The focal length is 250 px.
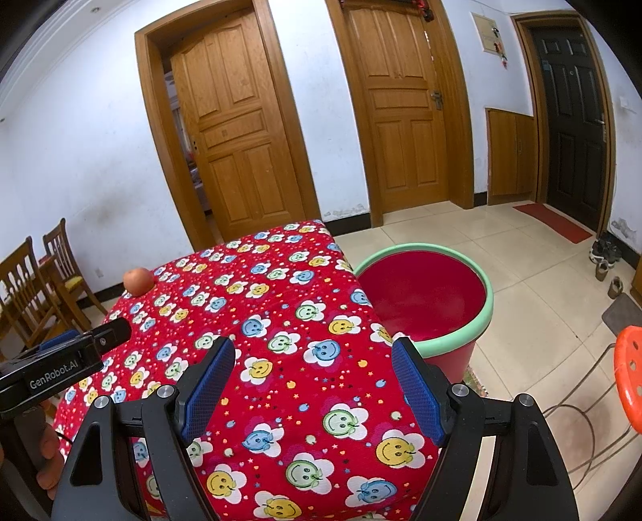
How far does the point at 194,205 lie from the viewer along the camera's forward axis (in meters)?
1.645

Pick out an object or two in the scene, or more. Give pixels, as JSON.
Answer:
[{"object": "orange stool", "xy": [628, 369]}]

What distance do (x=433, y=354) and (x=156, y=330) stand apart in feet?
1.346

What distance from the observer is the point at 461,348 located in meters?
0.245

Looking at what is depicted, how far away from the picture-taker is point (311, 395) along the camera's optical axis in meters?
0.212

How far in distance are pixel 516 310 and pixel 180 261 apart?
1282 mm

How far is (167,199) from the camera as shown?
57.48 inches

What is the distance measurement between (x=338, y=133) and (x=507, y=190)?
1663 mm

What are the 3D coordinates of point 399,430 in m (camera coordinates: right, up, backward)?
(0.067, -0.125, -0.162)

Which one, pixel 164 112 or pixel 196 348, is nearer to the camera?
pixel 196 348

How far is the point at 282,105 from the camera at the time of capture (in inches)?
49.68

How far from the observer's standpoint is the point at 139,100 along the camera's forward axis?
3.371 ft

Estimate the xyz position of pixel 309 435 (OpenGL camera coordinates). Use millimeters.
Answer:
(-5, -135, -177)

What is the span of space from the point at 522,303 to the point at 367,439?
3.758ft

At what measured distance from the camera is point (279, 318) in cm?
31.7

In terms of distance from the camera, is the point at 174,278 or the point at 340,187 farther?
the point at 340,187

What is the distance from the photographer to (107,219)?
141.7 centimetres

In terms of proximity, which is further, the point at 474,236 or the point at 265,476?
the point at 474,236
